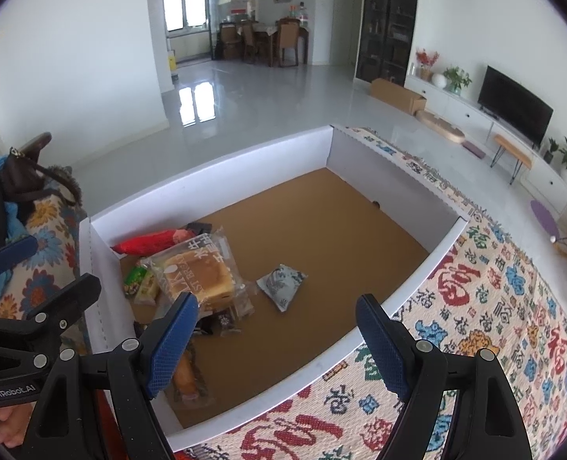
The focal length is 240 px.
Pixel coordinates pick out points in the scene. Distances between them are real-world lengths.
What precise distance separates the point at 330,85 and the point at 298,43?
56.78 inches

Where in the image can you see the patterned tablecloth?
[505, 304]

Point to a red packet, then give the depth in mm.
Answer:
(144, 242), 315 mm

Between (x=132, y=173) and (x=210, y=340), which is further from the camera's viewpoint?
(x=132, y=173)

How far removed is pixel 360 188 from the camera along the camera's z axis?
45.0cm

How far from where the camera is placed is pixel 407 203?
0.36 meters

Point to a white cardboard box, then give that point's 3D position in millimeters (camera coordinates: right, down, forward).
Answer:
(207,167), at (-118, -97, 355)

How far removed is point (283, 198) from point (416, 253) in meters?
0.26

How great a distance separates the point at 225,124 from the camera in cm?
184.1

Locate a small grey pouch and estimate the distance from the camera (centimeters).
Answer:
[281, 281], 28.9 centimeters

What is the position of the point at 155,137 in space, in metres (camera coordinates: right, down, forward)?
(-1.059, -0.780, 1.714)

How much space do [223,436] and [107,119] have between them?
6.834 ft

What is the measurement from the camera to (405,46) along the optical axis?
1979 mm

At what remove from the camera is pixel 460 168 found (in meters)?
1.57

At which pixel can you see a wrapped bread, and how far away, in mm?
(199, 273), 259 mm

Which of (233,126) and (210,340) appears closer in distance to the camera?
(210,340)

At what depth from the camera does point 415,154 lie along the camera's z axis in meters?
1.64

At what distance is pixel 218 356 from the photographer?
25.8 centimetres

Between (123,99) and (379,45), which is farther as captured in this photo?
(379,45)

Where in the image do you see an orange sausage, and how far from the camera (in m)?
(183,379), 0.224 m

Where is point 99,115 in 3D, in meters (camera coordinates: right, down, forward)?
(-1.407, -0.892, 1.305)

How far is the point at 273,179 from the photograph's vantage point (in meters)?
0.45

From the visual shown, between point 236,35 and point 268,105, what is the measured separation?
119.20 inches
